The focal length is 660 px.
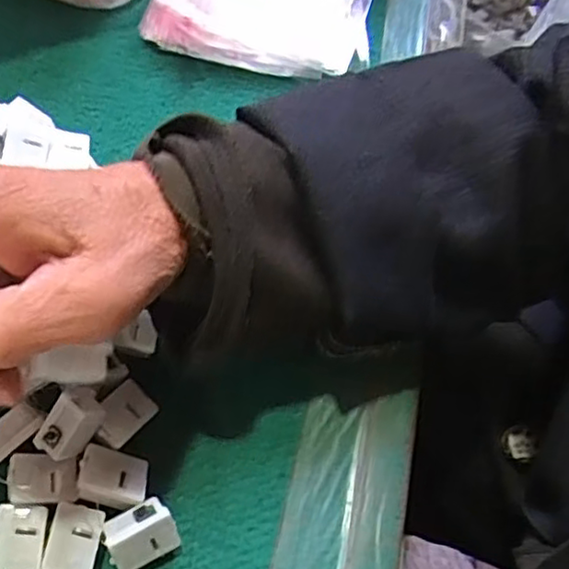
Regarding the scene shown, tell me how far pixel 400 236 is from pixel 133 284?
0.387 feet

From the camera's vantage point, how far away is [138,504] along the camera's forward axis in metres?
0.246

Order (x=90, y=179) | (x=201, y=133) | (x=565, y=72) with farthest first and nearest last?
(x=565, y=72), (x=201, y=133), (x=90, y=179)

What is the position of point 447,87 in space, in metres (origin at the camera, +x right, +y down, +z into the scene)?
(0.064, -0.080, 0.300)

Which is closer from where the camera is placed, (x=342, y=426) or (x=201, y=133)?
(x=201, y=133)

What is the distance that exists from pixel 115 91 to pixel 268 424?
208mm

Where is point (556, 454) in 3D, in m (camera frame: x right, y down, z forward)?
(0.115, 0.076, 0.315)

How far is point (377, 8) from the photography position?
1.448ft

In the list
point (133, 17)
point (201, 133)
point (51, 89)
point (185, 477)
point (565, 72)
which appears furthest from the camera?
point (133, 17)

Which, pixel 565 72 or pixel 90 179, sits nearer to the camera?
pixel 90 179

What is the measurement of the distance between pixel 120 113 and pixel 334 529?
0.242 m

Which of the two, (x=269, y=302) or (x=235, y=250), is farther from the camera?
(x=269, y=302)

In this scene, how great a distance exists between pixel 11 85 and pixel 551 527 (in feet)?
1.141

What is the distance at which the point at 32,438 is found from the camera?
24.4cm

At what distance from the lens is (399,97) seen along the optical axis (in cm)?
29.7

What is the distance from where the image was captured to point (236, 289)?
0.768ft

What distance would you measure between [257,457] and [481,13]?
0.879 m

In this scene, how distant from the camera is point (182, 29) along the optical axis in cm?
37.6

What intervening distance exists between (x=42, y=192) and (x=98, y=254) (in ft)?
0.082

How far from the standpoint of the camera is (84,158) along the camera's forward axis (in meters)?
0.301

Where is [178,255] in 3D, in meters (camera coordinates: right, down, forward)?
(-0.037, -0.009, 0.218)

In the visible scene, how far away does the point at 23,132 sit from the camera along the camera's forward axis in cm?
28.7

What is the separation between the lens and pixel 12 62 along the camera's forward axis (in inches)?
14.54
